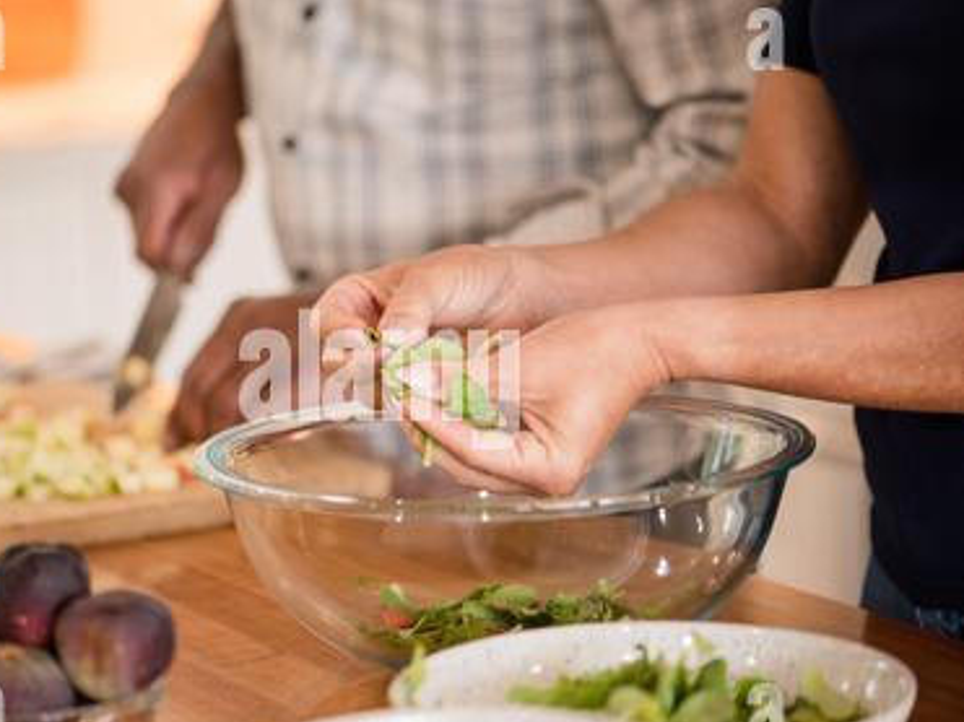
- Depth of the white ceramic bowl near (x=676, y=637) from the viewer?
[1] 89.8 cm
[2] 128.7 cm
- [2] 128.7 cm
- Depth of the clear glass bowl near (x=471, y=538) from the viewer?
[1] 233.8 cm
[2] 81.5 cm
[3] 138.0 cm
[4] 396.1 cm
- [3] 138.0 cm
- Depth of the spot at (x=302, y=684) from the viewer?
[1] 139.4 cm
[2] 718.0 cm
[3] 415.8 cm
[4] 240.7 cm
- [1] 139.4 cm
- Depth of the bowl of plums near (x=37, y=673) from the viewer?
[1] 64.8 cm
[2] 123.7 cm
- [2] 123.7 cm
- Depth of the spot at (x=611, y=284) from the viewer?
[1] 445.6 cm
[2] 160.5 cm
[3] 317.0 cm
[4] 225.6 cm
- [2] 160.5 cm
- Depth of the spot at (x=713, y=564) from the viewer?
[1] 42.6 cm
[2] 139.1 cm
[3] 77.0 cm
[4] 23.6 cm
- [2] 139.1 cm
